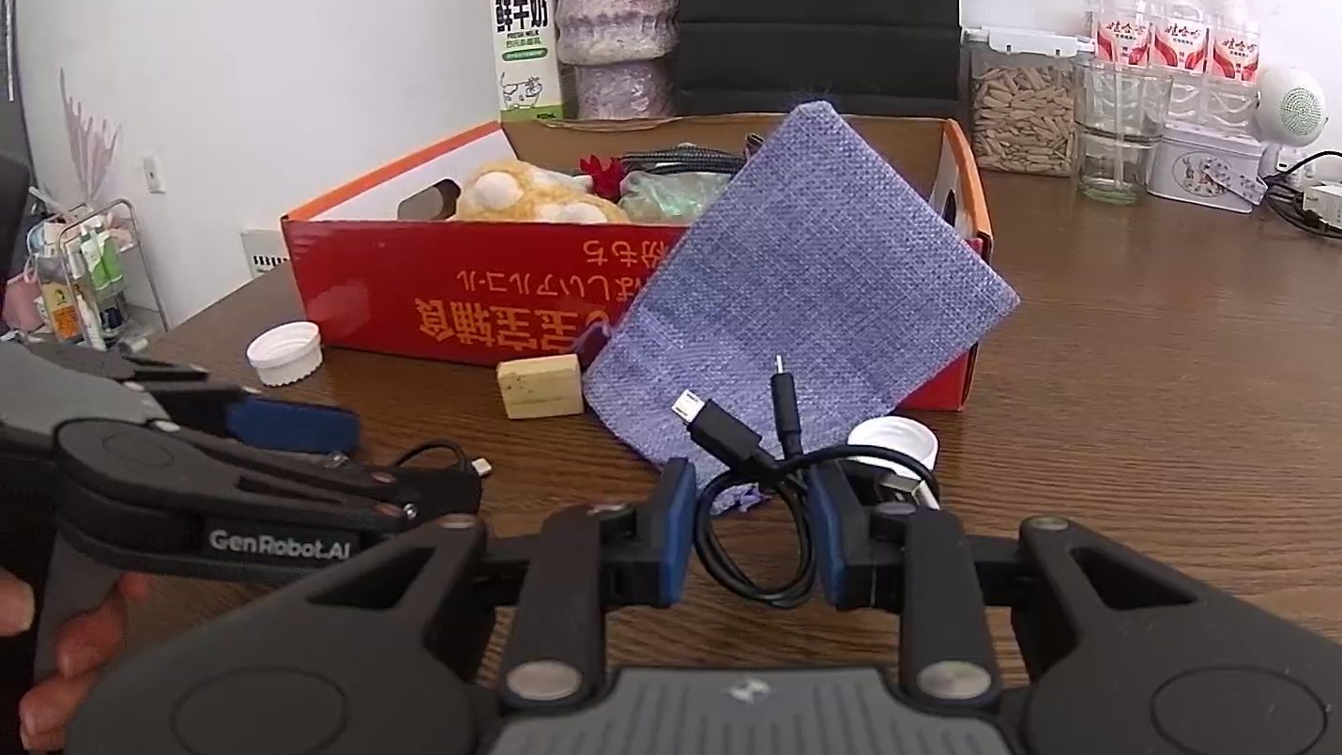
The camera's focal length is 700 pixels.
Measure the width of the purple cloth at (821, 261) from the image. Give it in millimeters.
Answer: That'd be about 129 millimeters.
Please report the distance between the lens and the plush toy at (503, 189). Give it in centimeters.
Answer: 33.9 centimeters.
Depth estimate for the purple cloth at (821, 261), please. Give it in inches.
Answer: Close to 9.2 inches.
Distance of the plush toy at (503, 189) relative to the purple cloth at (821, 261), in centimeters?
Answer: Straight line: 18.9 centimeters.
